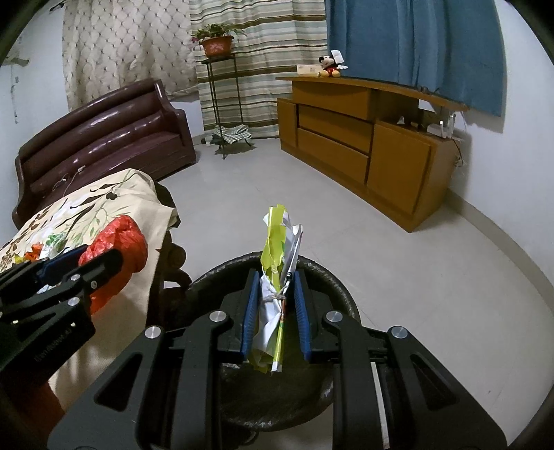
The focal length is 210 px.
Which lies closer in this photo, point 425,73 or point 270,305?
point 270,305

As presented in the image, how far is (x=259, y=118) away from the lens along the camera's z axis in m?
1.995

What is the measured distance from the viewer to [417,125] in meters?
0.814

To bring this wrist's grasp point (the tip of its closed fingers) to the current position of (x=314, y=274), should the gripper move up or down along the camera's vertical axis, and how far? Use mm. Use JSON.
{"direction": "down", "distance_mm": 33}

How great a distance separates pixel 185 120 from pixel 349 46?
151.4cm

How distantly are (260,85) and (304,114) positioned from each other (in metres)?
0.826

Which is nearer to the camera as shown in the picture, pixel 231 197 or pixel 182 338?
pixel 182 338

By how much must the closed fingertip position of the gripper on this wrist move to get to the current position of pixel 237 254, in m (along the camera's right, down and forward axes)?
(-0.190, 0.110, 0.859)

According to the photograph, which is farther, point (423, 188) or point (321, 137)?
point (321, 137)

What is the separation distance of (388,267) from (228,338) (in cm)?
93.7

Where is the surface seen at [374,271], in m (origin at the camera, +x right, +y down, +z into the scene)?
(0.415, 0.206, 0.835)

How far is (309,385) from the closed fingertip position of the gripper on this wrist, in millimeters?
173

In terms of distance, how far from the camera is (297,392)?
7.67 inches

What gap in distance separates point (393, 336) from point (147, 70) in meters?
2.679

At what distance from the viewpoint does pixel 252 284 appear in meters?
0.105

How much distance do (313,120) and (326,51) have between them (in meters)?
0.915

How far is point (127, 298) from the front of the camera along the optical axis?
6.70 inches

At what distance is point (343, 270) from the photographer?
86.2 centimetres

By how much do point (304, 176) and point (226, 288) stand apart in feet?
4.220

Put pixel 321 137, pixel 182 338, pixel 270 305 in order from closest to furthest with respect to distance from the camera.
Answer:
pixel 182 338 < pixel 270 305 < pixel 321 137

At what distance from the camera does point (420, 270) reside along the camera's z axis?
0.799 meters

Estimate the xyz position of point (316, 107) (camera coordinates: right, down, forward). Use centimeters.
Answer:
(25.1, -74.9, 121.4)

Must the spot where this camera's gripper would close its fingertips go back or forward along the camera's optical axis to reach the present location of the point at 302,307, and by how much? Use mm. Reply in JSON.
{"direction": "back", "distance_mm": 44}

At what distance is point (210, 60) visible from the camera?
55.16 inches

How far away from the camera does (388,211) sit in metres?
1.069

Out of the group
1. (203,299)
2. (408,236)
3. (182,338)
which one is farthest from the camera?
(408,236)

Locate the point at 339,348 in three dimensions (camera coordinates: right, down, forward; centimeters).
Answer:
(2.1, 4.3, 6.2)
